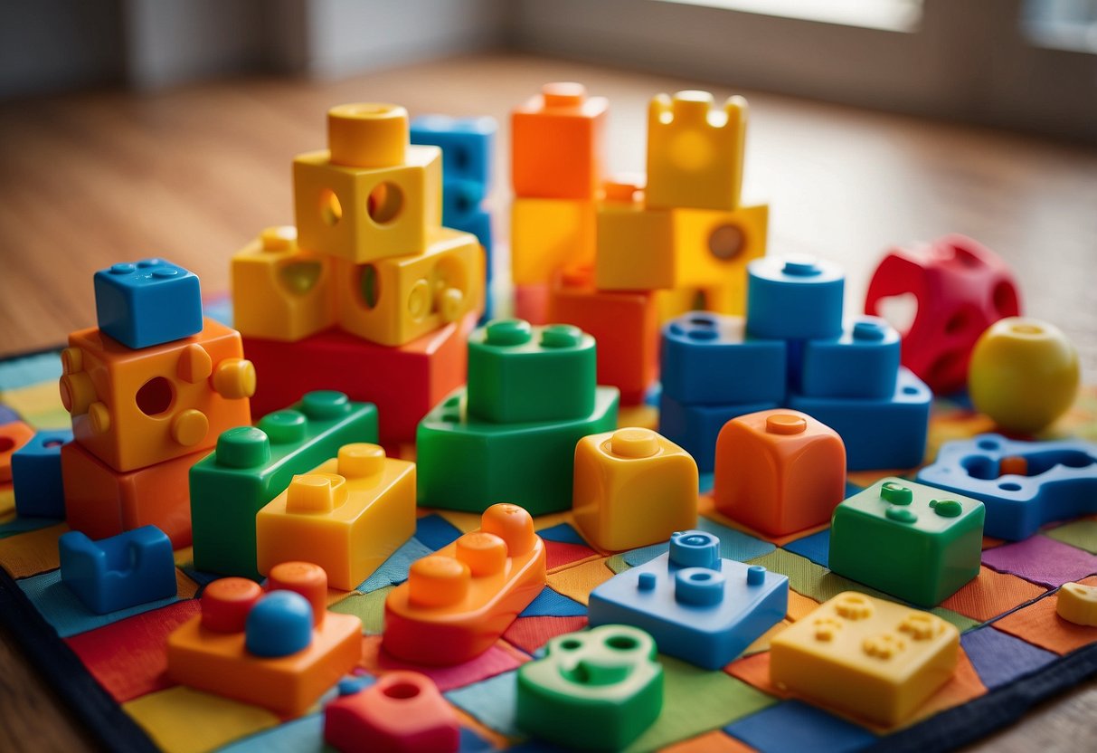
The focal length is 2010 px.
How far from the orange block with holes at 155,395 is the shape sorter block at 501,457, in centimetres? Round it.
approx 15 centimetres
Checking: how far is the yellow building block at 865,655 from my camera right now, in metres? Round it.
0.73 metres, roughly.
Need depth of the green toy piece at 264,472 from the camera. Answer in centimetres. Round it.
81 centimetres or so.
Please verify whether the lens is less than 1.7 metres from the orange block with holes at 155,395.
yes
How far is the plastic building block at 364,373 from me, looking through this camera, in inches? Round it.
It's roughly 36 inches from the lens.
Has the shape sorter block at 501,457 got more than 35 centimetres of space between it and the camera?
yes
